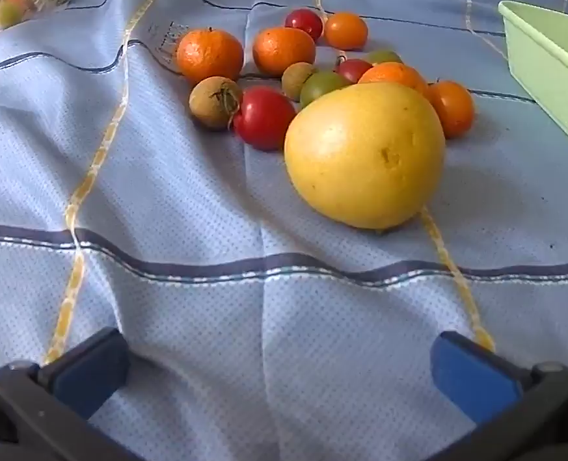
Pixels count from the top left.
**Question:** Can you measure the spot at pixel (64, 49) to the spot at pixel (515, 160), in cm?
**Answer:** distance from the spot at pixel (64, 49) to the spot at pixel (515, 160) is roughly 31 cm

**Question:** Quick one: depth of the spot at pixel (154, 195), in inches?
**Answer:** Relative to the camera, the spot at pixel (154, 195) sits at a depth of 8 in.

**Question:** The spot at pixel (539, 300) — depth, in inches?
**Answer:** The spot at pixel (539, 300) lies at roughly 7 in from the camera.

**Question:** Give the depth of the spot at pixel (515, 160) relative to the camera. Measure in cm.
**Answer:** The spot at pixel (515, 160) sits 24 cm from the camera.

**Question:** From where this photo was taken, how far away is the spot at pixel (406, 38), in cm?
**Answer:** The depth of the spot at pixel (406, 38) is 37 cm.

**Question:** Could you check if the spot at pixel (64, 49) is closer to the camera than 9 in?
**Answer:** no

